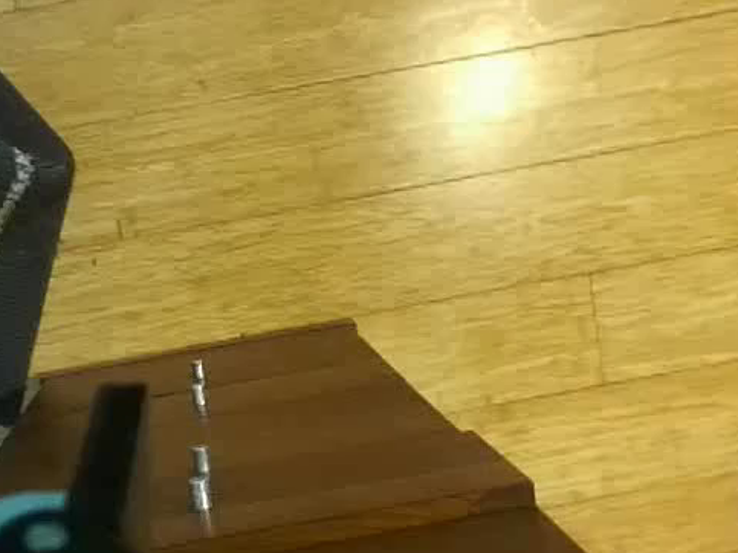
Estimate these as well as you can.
Q1. I want to know how far the point at (x=344, y=72) is from the camera.
A1. The depth of the point at (x=344, y=72) is 1.29 metres.

Q2. How far back from the lens is the point at (x=101, y=129)?
A2. Looking through the camera, the point at (x=101, y=129) is about 1.27 metres away.

Q3. Less than 0.69 metres between the lens and the point at (x=318, y=362)? (Y/N)
A3. N

Q4. How far does the camera sit from the point at (x=567, y=261)?
A4. From the lens, the point at (x=567, y=261) is about 1.36 metres away.

Q5. From this vantage point, how far off is the point at (x=75, y=159)?
A5. In this image, the depth of the point at (x=75, y=159) is roughly 1.27 metres.

